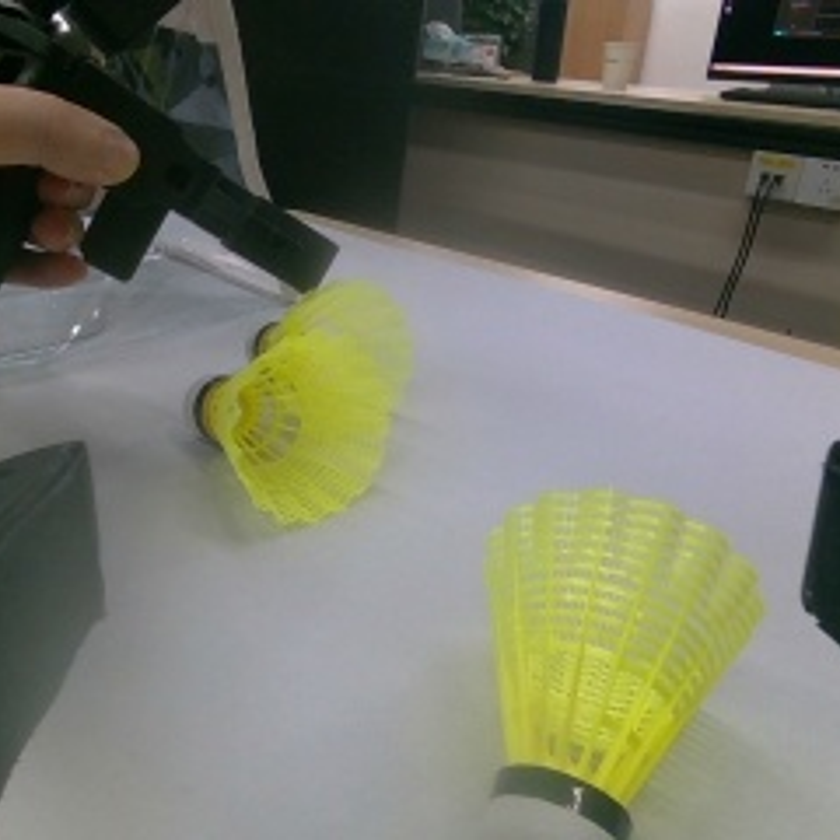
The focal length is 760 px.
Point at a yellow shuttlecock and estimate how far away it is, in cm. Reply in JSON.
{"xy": [351, 323], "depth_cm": 29.1}
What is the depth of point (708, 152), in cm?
143.3
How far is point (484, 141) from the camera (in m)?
1.73
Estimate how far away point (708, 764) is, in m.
0.18
